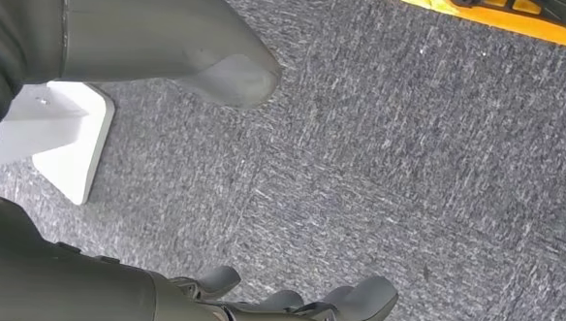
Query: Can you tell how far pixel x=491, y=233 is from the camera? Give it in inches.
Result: roughly 27.1 inches
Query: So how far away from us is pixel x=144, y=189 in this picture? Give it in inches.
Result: roughly 42.4 inches
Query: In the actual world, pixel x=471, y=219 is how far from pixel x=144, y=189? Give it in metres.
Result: roughly 0.774 metres
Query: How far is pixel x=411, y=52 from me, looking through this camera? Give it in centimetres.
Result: roughly 75.8 centimetres
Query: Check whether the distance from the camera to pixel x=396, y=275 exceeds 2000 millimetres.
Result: no
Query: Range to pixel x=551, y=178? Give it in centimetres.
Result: roughly 64.8 centimetres
